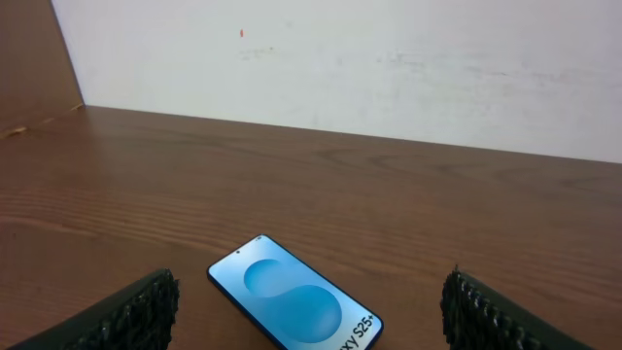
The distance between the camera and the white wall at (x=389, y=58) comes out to 54.6cm.
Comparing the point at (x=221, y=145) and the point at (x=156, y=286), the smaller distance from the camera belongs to the point at (x=156, y=286).
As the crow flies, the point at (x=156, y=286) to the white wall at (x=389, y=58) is 54.5cm.
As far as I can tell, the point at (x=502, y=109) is 56.3cm from the camera.
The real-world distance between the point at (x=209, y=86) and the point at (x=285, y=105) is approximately 15.4cm.
